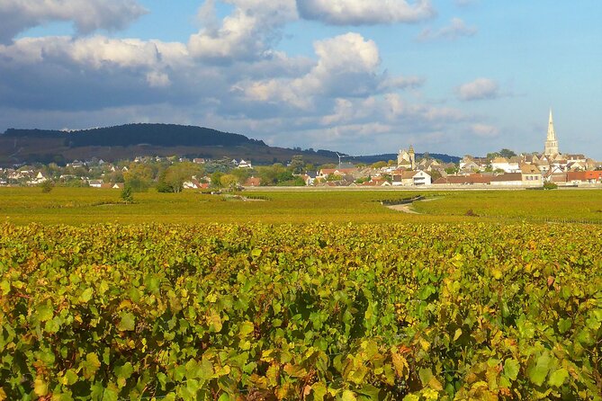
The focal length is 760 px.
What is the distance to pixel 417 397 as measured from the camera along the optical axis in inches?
200

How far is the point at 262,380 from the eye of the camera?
5.97 meters

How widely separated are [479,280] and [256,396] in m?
8.93

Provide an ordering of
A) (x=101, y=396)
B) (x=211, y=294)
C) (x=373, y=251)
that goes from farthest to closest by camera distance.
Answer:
(x=373, y=251)
(x=211, y=294)
(x=101, y=396)

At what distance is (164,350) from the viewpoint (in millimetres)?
8195

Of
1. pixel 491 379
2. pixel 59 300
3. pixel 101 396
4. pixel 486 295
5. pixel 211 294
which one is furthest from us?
pixel 486 295

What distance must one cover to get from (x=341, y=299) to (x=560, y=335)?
282 centimetres

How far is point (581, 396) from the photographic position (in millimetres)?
5941

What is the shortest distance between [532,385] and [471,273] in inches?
407

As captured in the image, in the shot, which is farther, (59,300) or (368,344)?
(59,300)

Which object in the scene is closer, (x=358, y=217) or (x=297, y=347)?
(x=297, y=347)

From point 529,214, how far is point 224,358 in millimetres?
76322

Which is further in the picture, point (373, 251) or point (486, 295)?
point (373, 251)

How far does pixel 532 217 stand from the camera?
252 ft

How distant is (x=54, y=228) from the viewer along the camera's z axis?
29.4 meters

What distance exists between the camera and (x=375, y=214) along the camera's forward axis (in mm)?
75000

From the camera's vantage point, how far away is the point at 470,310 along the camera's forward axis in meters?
9.56

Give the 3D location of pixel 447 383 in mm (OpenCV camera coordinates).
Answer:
(1384, 1728, 7125)

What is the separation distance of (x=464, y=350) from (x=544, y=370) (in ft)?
7.88

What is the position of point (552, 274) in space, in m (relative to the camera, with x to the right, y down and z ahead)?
(5.21, 1.54, 15.67)

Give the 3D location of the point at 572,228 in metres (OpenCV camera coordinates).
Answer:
(13.29, 1.39, 36.94)

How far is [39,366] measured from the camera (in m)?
7.03

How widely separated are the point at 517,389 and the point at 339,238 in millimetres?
20442
